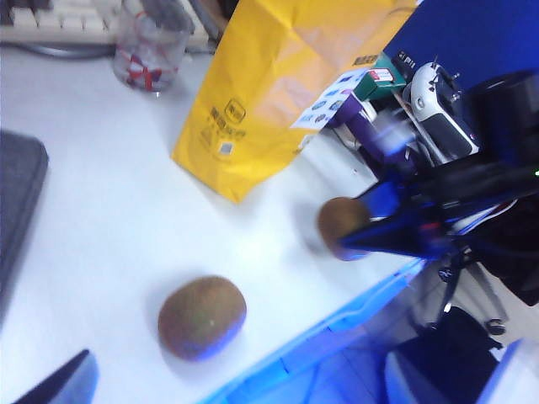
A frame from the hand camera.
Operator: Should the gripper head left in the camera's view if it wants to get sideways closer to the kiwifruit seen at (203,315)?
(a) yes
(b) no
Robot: a
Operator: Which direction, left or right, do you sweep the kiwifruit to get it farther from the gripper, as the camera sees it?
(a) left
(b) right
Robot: a
